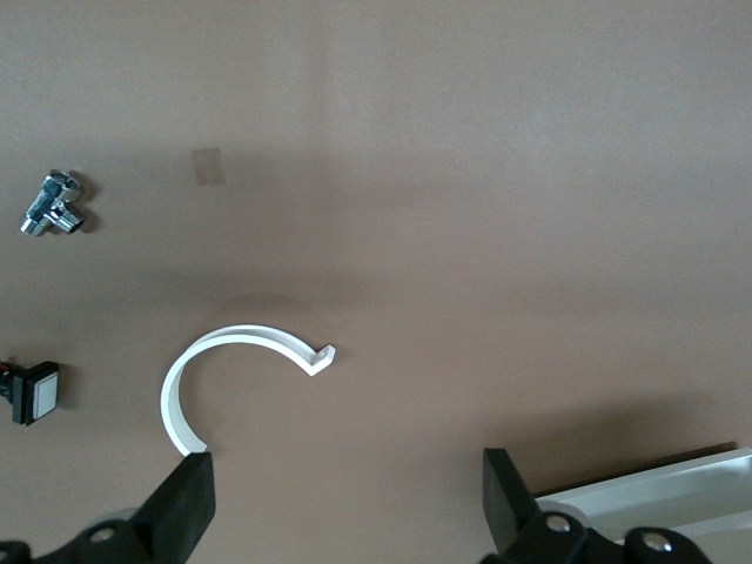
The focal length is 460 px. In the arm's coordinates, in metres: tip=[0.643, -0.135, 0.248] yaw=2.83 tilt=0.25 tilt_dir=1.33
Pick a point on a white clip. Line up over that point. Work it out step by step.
White clip: pixel (201, 348)
Going straight down, the gripper lands at: (361, 262)
Error right in the picture: about -0.146 m
Error up in the picture: about -0.071 m
Picture right, in the arm's axes = (cos(yaw), sin(yaw)) = (cos(2.83), sin(2.83)) = (-0.952, 0.307)
Picture up, in the arm's axes = (-sin(yaw), cos(yaw)) = (-0.307, -0.952)
Move = error right * picture right + error up * picture up = -0.146 * (-0.952, 0.307) + (-0.071) * (-0.307, -0.952) = (0.161, 0.023) m
New position = tip + move = (0.643, -0.135) + (0.161, 0.023) = (0.804, -0.112) m
Distance to move = sqrt(0.161^2 + 0.023^2) = 0.163 m
Lined up before moving (within 0.02 m)? 0.163 >= 0.02, so no
